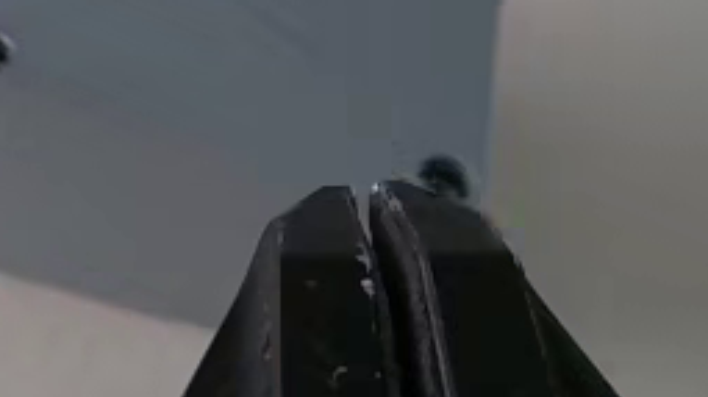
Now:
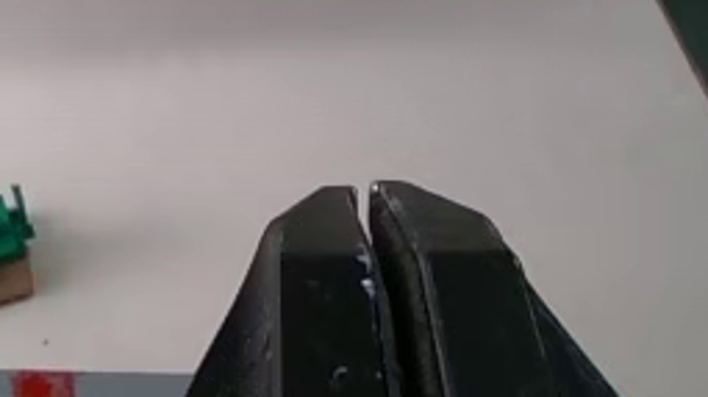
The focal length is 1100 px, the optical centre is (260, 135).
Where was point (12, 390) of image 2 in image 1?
out of view
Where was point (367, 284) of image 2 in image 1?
on the gripper
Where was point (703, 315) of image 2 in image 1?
out of view
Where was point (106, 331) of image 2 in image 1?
out of view
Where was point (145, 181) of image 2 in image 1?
out of view
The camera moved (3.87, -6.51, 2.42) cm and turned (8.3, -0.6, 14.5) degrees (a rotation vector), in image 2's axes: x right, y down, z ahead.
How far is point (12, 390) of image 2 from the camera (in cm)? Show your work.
In image 1: out of view, so can't triangulate
Depth by eye ≈ 17.2 cm
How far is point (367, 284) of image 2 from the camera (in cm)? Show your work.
In image 1: it moves with the camera, so can't triangulate
Depth by eye ≈ 7.4 cm
